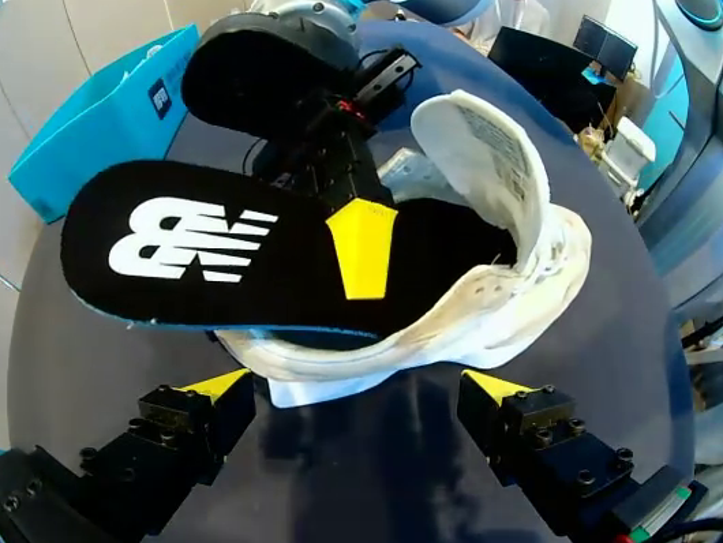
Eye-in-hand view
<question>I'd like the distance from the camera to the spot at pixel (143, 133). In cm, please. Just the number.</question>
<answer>26.0</answer>
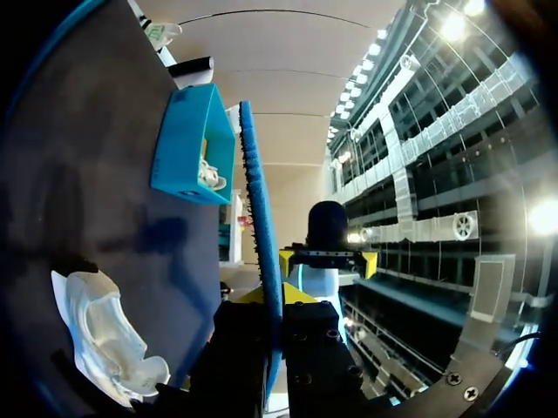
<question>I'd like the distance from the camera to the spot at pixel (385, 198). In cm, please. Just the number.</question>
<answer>541.6</answer>
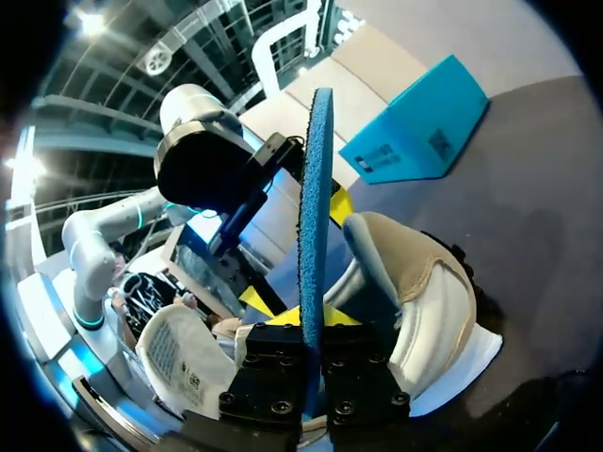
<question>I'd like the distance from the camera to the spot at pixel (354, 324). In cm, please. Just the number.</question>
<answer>9.1</answer>
